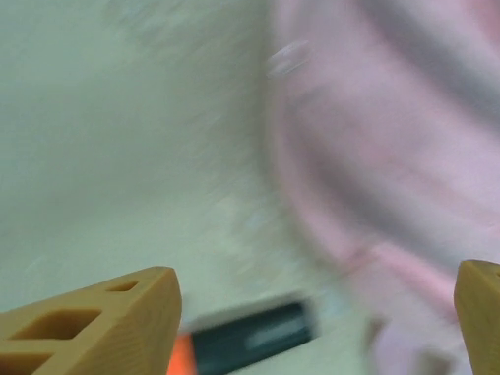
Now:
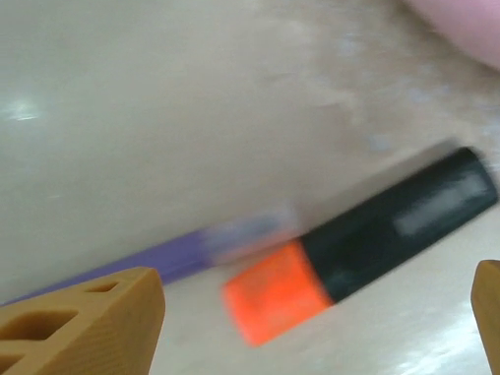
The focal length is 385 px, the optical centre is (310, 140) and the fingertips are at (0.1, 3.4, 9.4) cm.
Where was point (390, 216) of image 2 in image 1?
[244, 335]
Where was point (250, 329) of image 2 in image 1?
out of view
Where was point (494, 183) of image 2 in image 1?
[307, 328]
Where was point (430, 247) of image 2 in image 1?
[262, 361]
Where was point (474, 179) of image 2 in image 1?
[296, 323]
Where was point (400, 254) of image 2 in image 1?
[244, 361]
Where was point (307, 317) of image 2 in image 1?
out of view
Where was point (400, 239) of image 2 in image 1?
[246, 352]
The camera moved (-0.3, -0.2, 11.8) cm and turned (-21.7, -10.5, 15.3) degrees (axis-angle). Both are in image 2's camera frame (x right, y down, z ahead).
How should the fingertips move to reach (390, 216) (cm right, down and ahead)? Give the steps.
Same point in image 1: (244, 335)
Lens distortion: small
With the camera's turn undone = (244, 335) rotated by (21.7, 10.5, -15.3) degrees = (348, 176)
Parallax in x = 348 - 390 = -42 px
Pixels from centre = 348 - 310 = 38 px
Depth = (focal length * move right - pixels from centre * move ahead) / parallax = (385 * (-0.3) - 38 * 11.8) / (-42) = (-115.5 - 448.4) / (-42) = -563.9 / (-42) = 13.4 cm
Right of the camera = (x - centre x) * depth / focal length = (390 - 310) * 13.4 / 385 = 2.8 cm
Down from the camera = (y - centre y) * depth / focal length = (216 - 140) * 13.4 / 385 = 2.6 cm
From the fingertips = (right, down, depth) - fingertips = (2.8, 2.6, 13.4) - (0.1, 3.4, 9.4) = (2.7, -0.8, 4.0) cm
Between the fingers? no
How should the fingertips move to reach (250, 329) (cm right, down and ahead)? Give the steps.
Same point in image 1: out of view, so can't triangulate
Depth by eye ~ 13.3 cm
Right of the camera = (x - centre x) * depth / focal length = (250 - 310) * 13.3 / 385 = -2.1 cm
Down from the camera = (y - centre y) * depth / focal length = (329 - 140) * 13.3 / 385 = 6.5 cm
From the fingertips = (right, down, depth) - fingertips = (-2.1, 6.5, 13.3) - (0.1, 3.4, 9.4) = (-2.2, 3.1, 3.9) cm
Between the fingers? no
